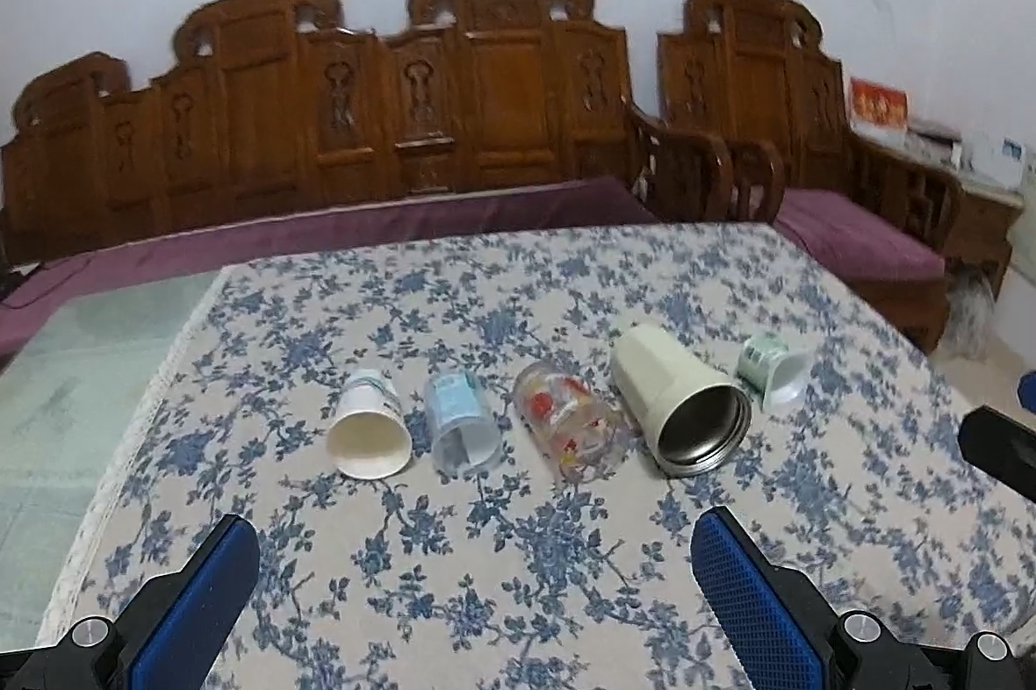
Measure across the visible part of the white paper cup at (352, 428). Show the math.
Actual size ≈ 6.5 cm
Edge pixels: (326, 437), (402, 414)
Apparent size = √((402 − 326)² + (437 − 414)²) = 79 px
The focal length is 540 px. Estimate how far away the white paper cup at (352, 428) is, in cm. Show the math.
Depth = focal length × actual size / apparent size = 540 × 6.5 / 79 = 44.4 cm
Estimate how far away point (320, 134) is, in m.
1.362
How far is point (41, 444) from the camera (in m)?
0.495
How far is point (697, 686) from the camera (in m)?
0.279
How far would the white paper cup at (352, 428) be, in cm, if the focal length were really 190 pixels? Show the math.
Depth = focal length × actual size / apparent size = 190 × 6.5 / 79 = 15.6 cm
